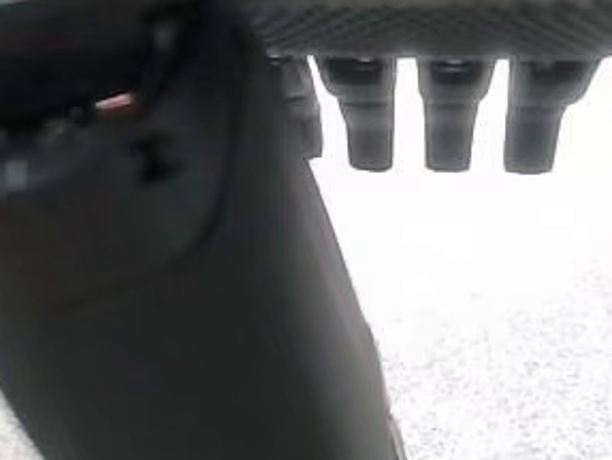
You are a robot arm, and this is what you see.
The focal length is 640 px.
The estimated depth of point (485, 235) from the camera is 668 millimeters.
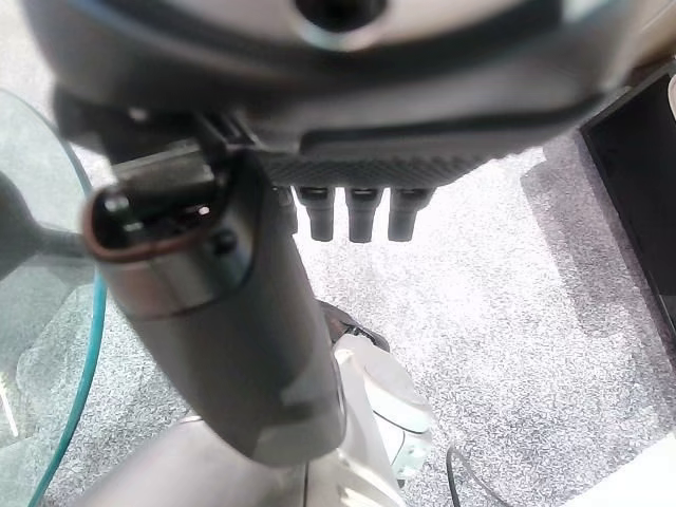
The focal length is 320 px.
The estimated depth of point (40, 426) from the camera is 608 millimeters.
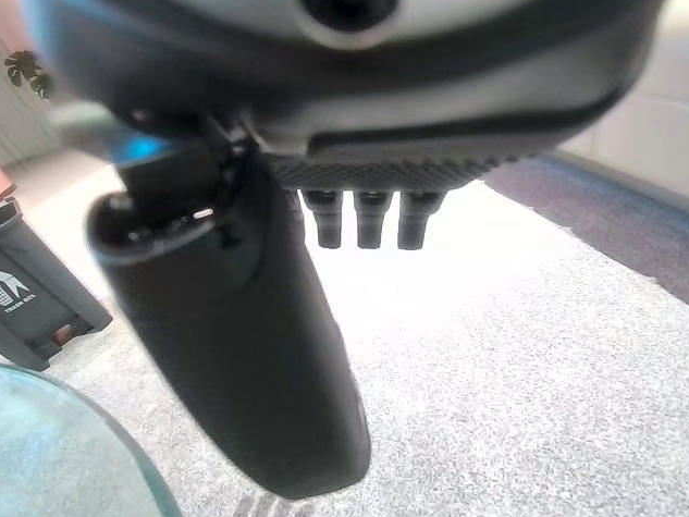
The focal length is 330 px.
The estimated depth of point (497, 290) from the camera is 633 millimeters.
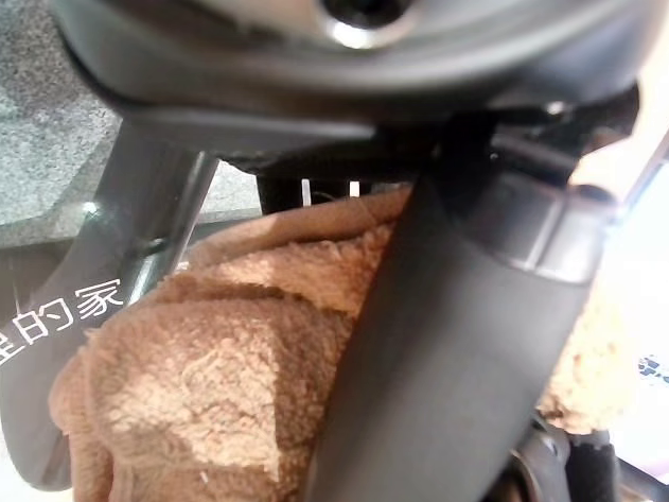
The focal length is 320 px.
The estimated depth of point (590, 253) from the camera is 58 millimeters.
